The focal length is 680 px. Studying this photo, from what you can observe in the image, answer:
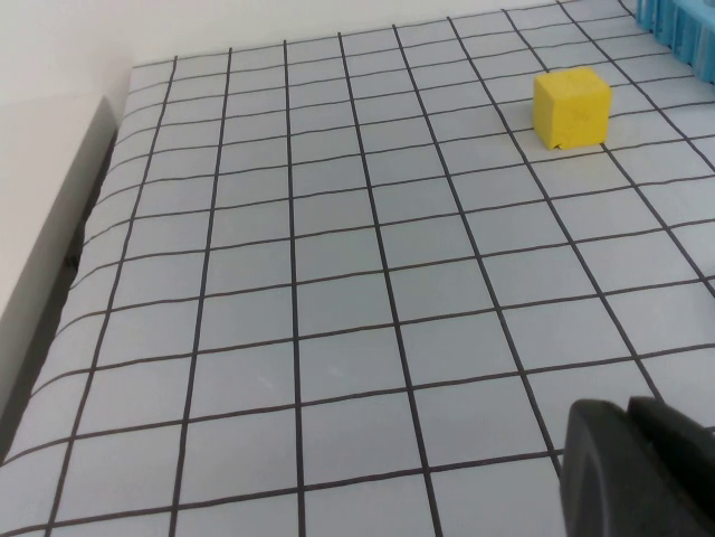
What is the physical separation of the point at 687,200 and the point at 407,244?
0.153 m

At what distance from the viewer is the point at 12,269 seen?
43.7 centimetres

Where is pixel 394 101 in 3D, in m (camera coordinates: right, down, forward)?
(0.025, -0.127, 0.499)

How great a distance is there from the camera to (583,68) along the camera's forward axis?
42.2 centimetres

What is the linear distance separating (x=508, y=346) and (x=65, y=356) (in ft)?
0.685

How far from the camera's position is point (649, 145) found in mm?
415

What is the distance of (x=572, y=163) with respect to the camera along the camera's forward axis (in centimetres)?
40.8

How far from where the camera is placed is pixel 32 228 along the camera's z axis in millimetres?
471

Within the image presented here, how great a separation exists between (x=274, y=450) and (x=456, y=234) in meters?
0.159

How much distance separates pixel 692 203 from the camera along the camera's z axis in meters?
0.367

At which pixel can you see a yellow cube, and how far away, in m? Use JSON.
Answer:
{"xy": [571, 105], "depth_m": 0.401}

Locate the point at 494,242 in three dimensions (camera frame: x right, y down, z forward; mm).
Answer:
(71, -17, 361)

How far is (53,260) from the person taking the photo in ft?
1.556

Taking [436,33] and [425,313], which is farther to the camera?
[436,33]

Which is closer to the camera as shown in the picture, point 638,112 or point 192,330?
point 192,330

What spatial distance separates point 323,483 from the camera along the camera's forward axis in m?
0.260

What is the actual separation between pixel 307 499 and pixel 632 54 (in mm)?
425

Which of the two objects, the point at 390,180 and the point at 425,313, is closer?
the point at 425,313
